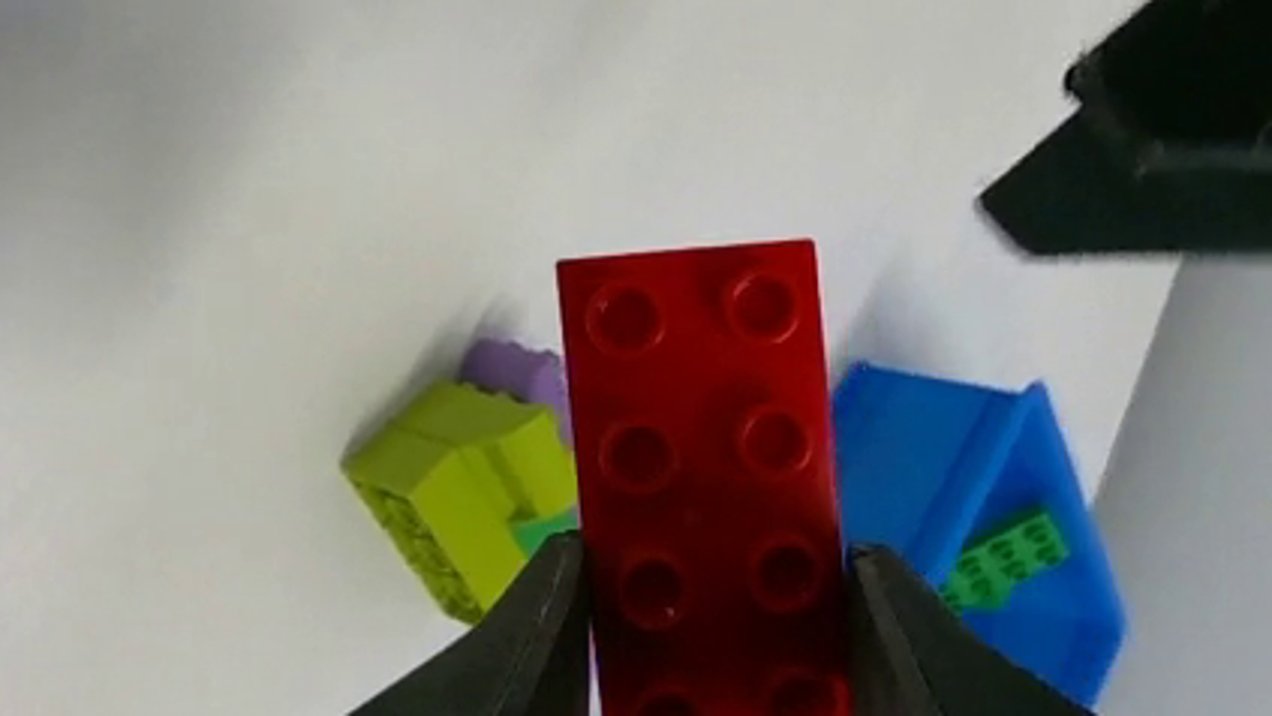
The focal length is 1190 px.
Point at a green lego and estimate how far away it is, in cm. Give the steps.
Pixel: (464, 467)
Opposite edges: (408, 406), (517, 535)
Size in pixels = sqrt((517 - 408)^2 + (535 - 406)^2) = 169 px
Physical size ≈ 4.7 cm
Distance from the camera = focal length * physical size / size in pixels = 1190 * 4.7 / 169 = 33.1 cm
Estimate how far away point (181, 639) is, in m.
0.293
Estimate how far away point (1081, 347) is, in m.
0.683
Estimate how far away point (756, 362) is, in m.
0.142
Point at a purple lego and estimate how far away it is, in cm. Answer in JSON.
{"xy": [497, 365], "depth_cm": 34.0}
